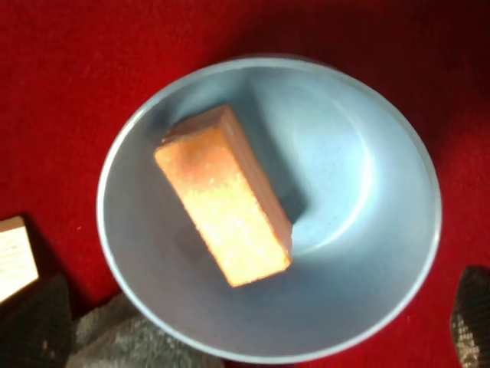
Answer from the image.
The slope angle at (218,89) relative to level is 40°.
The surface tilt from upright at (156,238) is 11°.
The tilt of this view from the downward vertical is 22°.
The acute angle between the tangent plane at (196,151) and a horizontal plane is 3°.
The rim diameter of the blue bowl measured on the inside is 111 millimeters.
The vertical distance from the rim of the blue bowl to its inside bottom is 55 millimeters.
